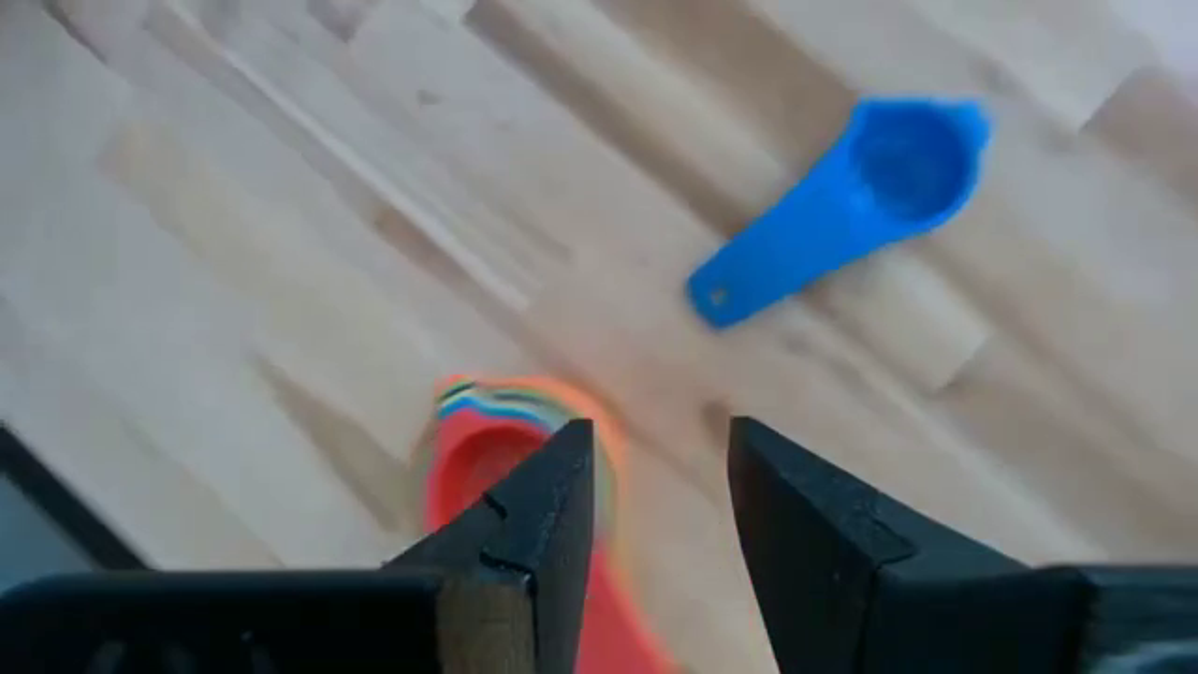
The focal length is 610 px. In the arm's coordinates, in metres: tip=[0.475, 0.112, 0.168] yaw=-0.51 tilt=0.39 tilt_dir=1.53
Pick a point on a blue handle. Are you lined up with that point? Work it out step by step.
Blue handle: pixel (888, 186)
Going straight down, the gripper lands at: (704, 372)
Error right in the image ~ 0.077 m
Error up in the image ~ 0.080 m
Image right, in the arm's axes = (cos(yaw), sin(yaw)) = (cos(-0.51), sin(-0.51)) = (0.873, -0.488)
Image up, in the arm's axes = (-sin(yaw), cos(yaw)) = (0.488, 0.873)
Move = error right * image right + error up * image up = 0.077 * (0.873, -0.488) + 0.080 * (0.488, 0.873) = (0.106, 0.032) m
Goal = tip + move = (0.475, 0.112) + (0.106, 0.032) = (0.581, 0.144) m
Distance to move = sqrt(0.106**2 + 0.032**2) = 0.111 m
Lined up (within 0.02 m)? 0.111 >= 0.02, so no
